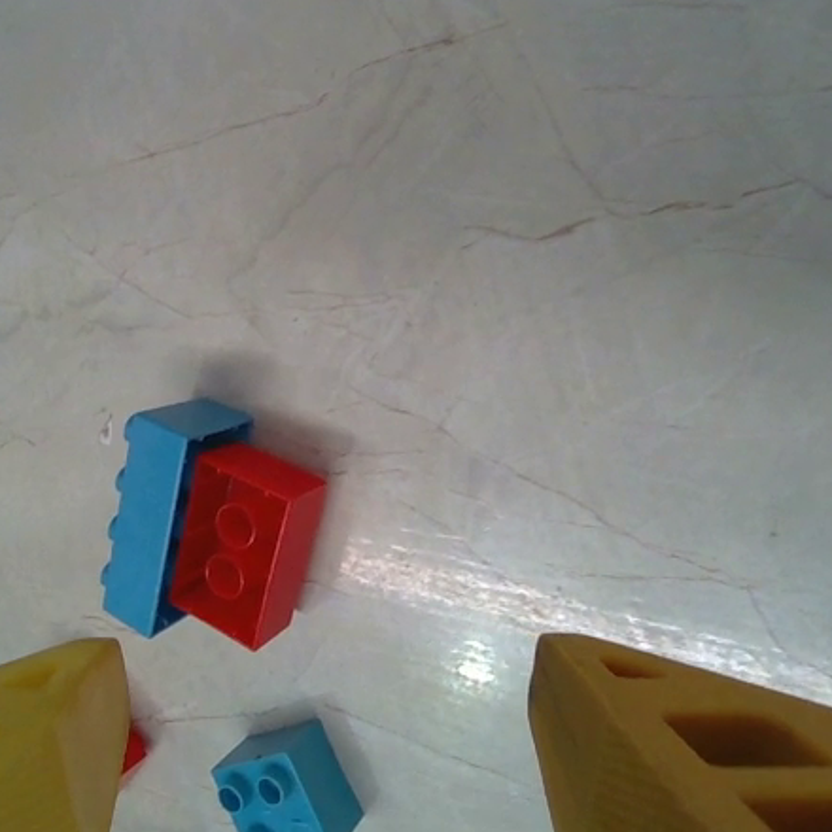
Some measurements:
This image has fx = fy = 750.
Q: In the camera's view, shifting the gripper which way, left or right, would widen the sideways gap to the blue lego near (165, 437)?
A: Right.
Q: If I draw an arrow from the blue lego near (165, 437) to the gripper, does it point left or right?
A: Right.
